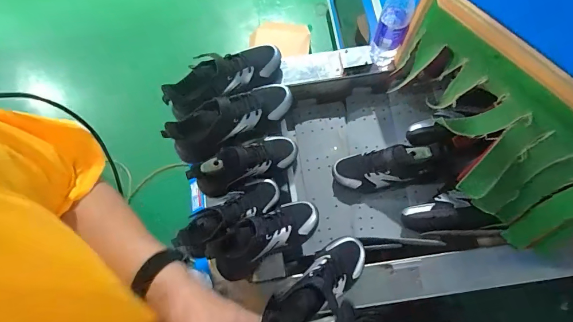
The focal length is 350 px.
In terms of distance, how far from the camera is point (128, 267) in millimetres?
367

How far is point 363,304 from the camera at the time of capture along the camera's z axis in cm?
70.8

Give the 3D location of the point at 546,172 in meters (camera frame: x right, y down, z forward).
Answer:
(0.499, 0.023, 0.666)

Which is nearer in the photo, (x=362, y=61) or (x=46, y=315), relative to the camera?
(x=46, y=315)

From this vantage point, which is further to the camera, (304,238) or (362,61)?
(362,61)

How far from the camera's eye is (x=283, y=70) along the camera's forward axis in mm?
897

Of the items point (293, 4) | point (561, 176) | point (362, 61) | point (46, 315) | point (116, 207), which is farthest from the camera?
point (293, 4)

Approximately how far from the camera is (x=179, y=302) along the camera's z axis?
33.8 centimetres

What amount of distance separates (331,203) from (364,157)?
137mm

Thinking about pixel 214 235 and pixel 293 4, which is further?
pixel 293 4

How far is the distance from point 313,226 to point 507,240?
42.5cm

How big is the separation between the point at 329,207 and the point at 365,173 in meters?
0.123

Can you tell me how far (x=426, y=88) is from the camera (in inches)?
35.18

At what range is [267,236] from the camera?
0.663 meters

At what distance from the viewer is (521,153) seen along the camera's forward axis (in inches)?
26.49

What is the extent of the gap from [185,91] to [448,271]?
0.690 meters

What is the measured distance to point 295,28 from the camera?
66.30 inches

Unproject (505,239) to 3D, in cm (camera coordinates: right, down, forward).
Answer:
(47.4, 16.9, 75.1)

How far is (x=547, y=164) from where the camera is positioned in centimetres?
64.9

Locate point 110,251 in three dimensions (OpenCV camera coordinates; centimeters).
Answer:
(-18.8, 9.7, 37.2)

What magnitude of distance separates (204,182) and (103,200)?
0.345m

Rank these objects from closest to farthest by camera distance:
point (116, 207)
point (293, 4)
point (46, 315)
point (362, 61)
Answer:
point (46, 315) < point (116, 207) < point (362, 61) < point (293, 4)

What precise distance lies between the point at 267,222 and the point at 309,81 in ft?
1.269
